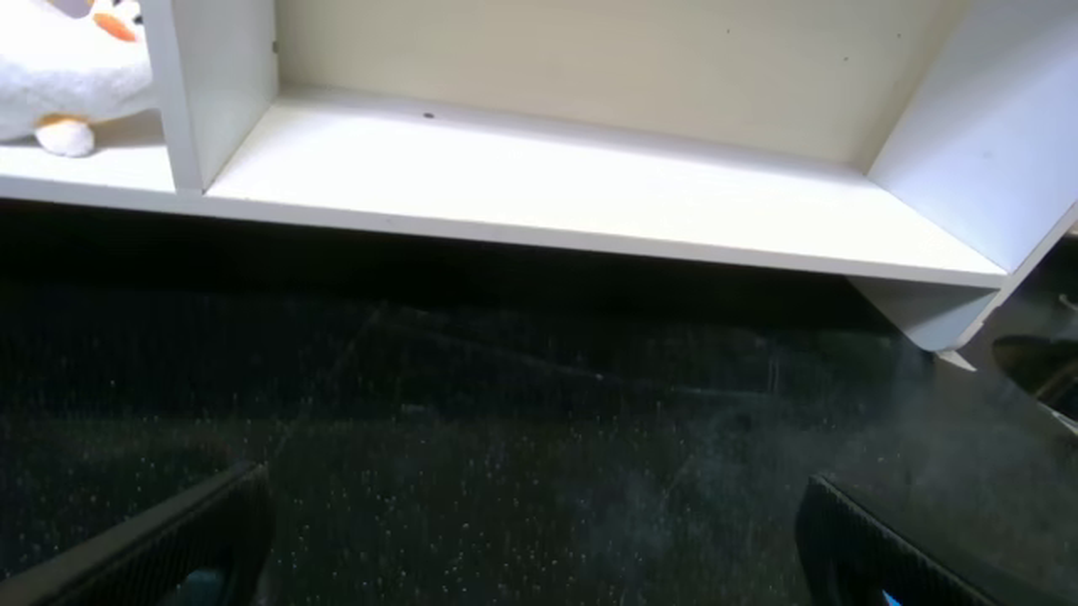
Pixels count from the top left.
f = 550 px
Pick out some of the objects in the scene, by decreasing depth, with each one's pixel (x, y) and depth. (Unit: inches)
white shelf: [474, 175]; 13.9 in
white shelf: [132, 154]; 11.6 in
white plush toy: [61, 74]; 10.6 in

